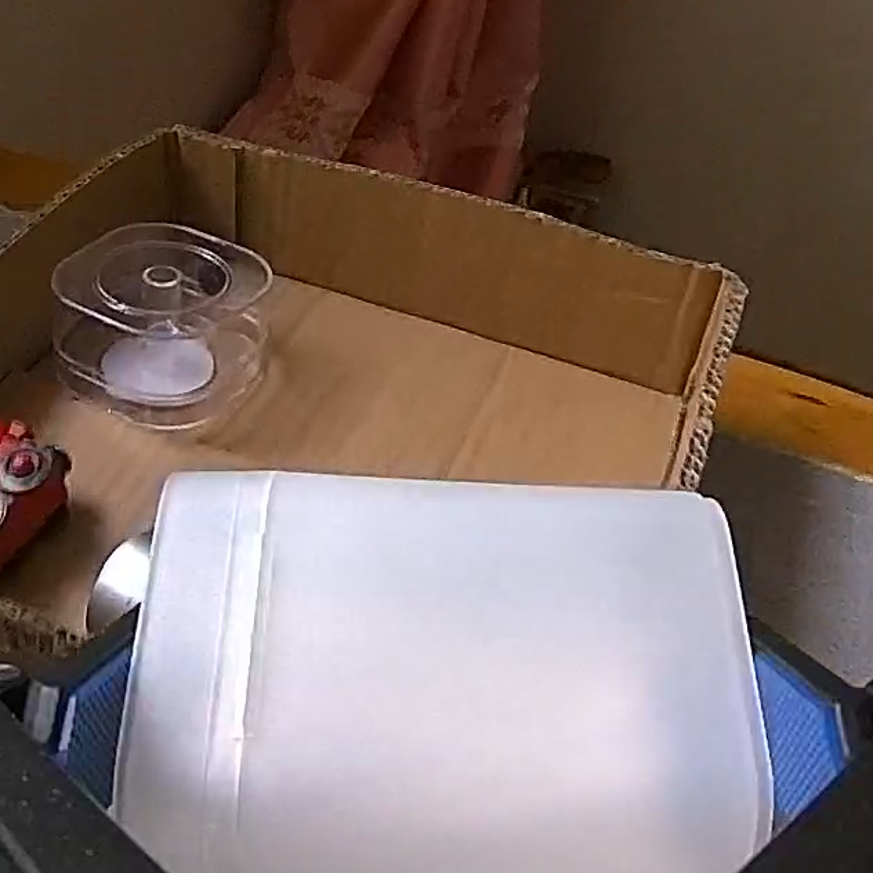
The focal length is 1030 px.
Is the case at (160, 325) too wide for a parallel gripper with a 5 centimeters stroke? Yes or no? -> yes
Judging by depth from the camera, is the case at (160, 325) closer or farther than the white plastic container at (448, 684)? -> farther
For a robot that picked up the white plastic container at (448, 684), which way would it carry it to reach the case at (160, 325), left or right in the frame? -> left
If the robot picked up the case at (160, 325), which way would it have to carry it in the image to reach the white plastic container at (448, 684), down or up? -> down
